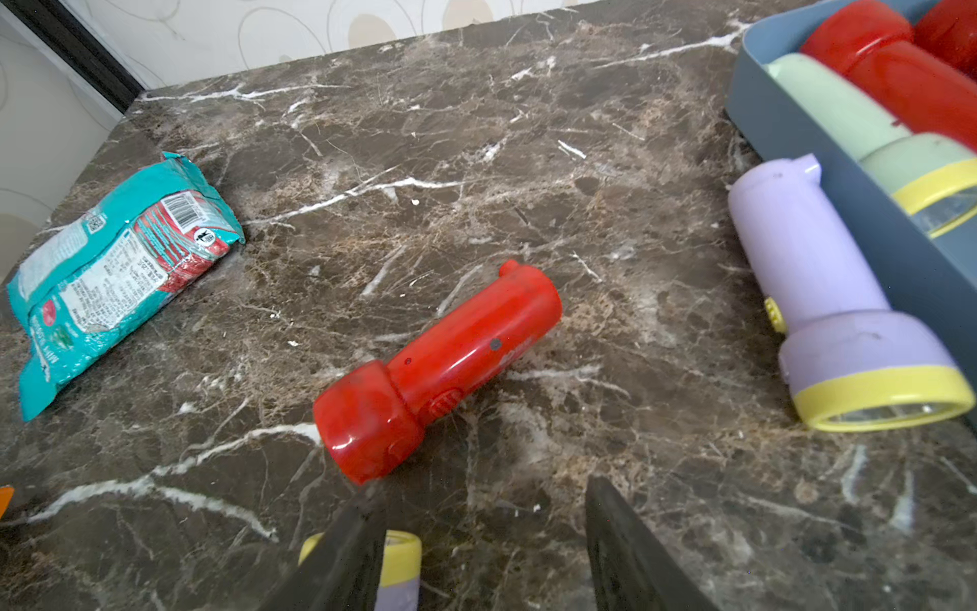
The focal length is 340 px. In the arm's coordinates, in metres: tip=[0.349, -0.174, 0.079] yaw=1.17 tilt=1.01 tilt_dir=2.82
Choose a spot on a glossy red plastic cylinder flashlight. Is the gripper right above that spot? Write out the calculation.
Glossy red plastic cylinder flashlight: at (439, 370)
Where the gripper would land: (505, 506)
Gap right in the image ≈ -0.024 m
Gap up in the image ≈ 0.049 m
Image right, in the arm's axes = (cos(yaw), sin(yaw)) = (cos(1.17), sin(1.17)) = (0.390, 0.921)
Image up, in the arm's axes = (-sin(yaw), cos(yaw)) = (-0.921, 0.390)
Move = gap right × image right + gap up × image up = -0.024 × (0.390, 0.921) + 0.049 × (-0.921, 0.390) = (-0.054, -0.003) m
Target = tip + move = (0.349, -0.174) + (-0.054, -0.003) = (0.295, -0.177) m
Length of the move = √((-0.054)² + (-0.003)²) = 0.054 m
Lined up (within 0.02 m)? 0.054 ≥ 0.02, so no
